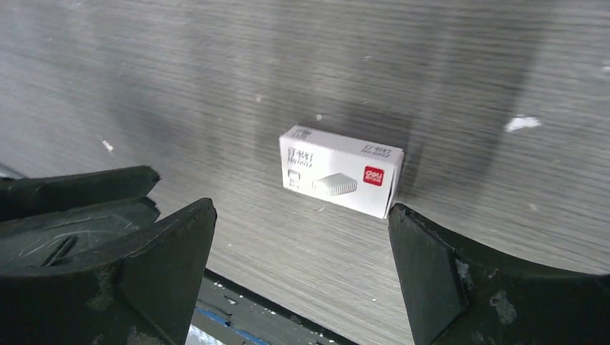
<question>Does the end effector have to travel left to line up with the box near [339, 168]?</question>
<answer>No</answer>
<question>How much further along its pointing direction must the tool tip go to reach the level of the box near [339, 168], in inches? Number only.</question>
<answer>0.4</answer>
